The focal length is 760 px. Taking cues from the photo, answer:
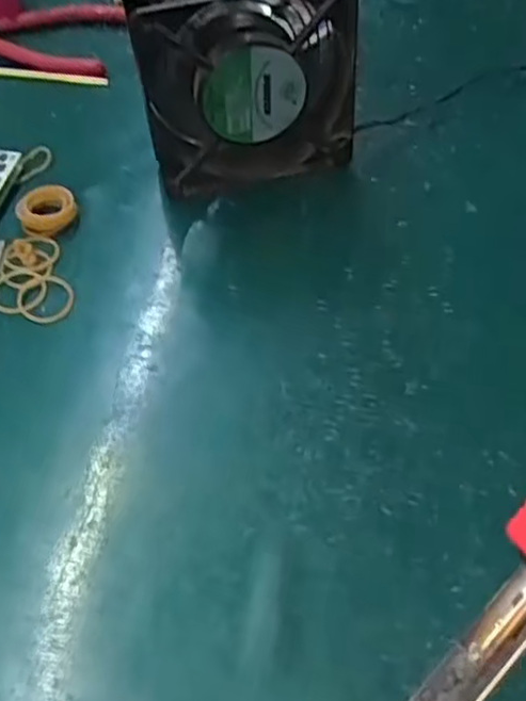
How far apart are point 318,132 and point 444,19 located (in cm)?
21.4

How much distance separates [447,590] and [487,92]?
1.135 feet

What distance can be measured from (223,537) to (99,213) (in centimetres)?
23.0

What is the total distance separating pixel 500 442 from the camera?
0.350 m

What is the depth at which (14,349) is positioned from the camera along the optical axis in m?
0.400

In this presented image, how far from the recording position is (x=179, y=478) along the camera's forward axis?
35.0 cm

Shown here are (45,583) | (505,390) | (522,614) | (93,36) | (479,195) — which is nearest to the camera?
(522,614)

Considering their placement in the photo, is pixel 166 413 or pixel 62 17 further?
pixel 62 17

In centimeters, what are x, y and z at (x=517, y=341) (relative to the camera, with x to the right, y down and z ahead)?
(13.0, -0.5, 38.4)

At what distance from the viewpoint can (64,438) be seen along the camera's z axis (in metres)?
0.366

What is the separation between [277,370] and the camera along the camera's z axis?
0.384 meters

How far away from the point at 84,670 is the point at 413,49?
1.538 feet

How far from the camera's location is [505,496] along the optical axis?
1.094ft

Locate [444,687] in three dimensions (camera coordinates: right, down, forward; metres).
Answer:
(0.055, 0.103, 0.230)

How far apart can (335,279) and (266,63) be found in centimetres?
12.3

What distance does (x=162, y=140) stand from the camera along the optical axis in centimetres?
45.3

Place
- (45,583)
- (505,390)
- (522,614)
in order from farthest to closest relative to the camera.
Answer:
(505,390) > (45,583) > (522,614)

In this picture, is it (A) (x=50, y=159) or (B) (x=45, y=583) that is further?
(A) (x=50, y=159)

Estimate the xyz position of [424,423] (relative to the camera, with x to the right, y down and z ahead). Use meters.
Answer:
(0.077, 0.035, 0.360)

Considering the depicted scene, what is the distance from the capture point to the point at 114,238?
1.481ft

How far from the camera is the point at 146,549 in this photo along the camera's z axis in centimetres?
32.8

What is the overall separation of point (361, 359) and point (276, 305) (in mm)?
57

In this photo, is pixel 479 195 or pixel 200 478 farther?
pixel 479 195
